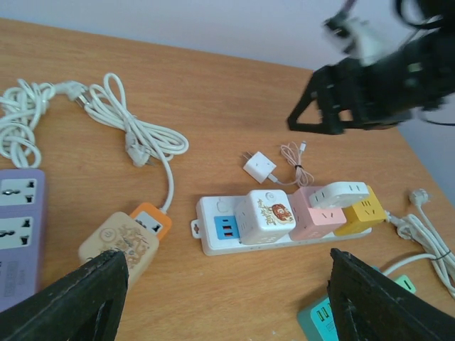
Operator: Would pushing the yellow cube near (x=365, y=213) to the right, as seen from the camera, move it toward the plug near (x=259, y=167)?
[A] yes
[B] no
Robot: B
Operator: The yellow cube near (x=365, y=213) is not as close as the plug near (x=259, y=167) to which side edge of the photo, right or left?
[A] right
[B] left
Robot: B
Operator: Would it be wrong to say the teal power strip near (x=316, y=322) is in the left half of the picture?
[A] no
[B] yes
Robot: B
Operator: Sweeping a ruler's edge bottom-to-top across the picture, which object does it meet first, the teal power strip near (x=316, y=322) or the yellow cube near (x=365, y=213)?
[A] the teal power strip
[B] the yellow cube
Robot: A
